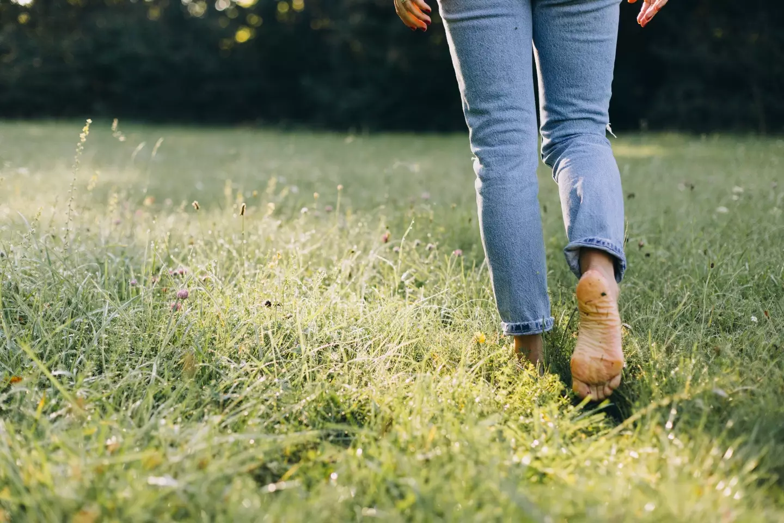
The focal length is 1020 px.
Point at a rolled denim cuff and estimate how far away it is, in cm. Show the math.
Pixel: (598, 246)
Opposite edges: (564, 250), (625, 259)
Span in pixels = sqrt((625 - 564)^2 + (259 - 250)^2) = 62 px
Real span ≈ 12.0 cm
Depth = focal length * real span / span in pixels = 1020 * 12.0 / 62 = 197.4 cm
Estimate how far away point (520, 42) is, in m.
2.026
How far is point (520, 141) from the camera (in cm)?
203.2
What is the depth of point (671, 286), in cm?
251.1
